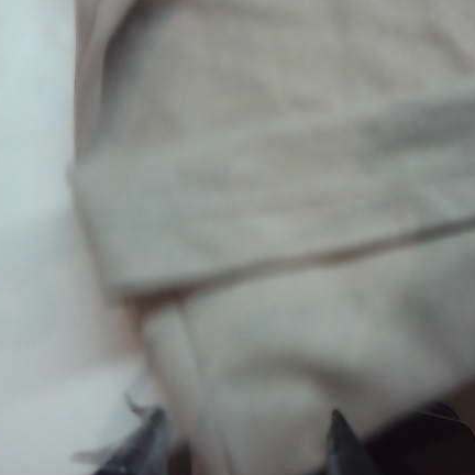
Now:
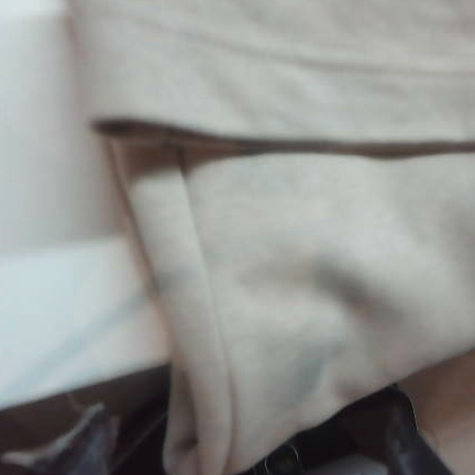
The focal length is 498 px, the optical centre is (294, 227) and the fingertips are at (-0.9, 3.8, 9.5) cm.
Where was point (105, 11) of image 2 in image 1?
[104, 214]
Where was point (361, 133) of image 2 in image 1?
[310, 249]
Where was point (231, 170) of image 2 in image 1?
[214, 297]
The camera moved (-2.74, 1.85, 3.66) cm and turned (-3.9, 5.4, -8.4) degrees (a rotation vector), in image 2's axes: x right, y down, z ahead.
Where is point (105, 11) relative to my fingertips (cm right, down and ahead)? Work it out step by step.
In image 1: (104, 214)
Lens distortion: small
Without the rotation = (104, 214) rotated by (3.9, -5.4, 8.4) degrees = (54, 146)
Parallax in y = 146 - 11 = 135 px
Pixels from centre = 146 - 227 = -81 px
Depth = (focal length · move down - pixels from centre · move ahead) / parallax = (498 · 1.85 - (-81) · 3.66) / 135 = (921.3 - (-296.46)) / 135 = 1217.76 / 135 = 9.0 cm
Right of the camera = (x - centre x) · depth / focal length = (105 - 294) · 9.0 / 498 = -3.4 cm
Down from the camera = (y - centre y) · depth / focal length = (11 - 227) · 9.0 / 498 = -3.9 cm
Offset = (right, down, depth) - fingertips = (-3.4, -3.9, 9.0) - (-0.9, 3.8, 9.5) = (-2.5, -7.7, -0.5) cm
Between the fingers? no
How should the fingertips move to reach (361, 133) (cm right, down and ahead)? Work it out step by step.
In image 1: (310, 249)
Lens distortion: small
Without the rotation = (310, 249) rotated by (3.9, -5.4, 8.4) degrees = (262, 214)
Parallax in x = 262 - 361 = -99 px
Pixels from centre = 262 - 294 = -32 px
Depth = (focal length · move right - pixels from centre · move ahead) / parallax = (498 · (-2.74) - (-32) · 3.66) / (-99) = (-1364.52 - (-117.12)) / (-99) = -1247.4 / (-99) = 12.6 cm
Right of the camera = (x - centre x) · depth / focal length = (361 - 294) · 12.6 / 498 = 1.7 cm
Down from the camera = (y - centre y) · depth / focal length = (133 - 227) · 12.6 / 498 = -2.4 cm
Offset = (right, down, depth) - fingertips = (1.7, -2.4, 12.6) - (-0.9, 3.8, 9.5) = (2.6, -6.2, 3.1) cm
Between the fingers? no
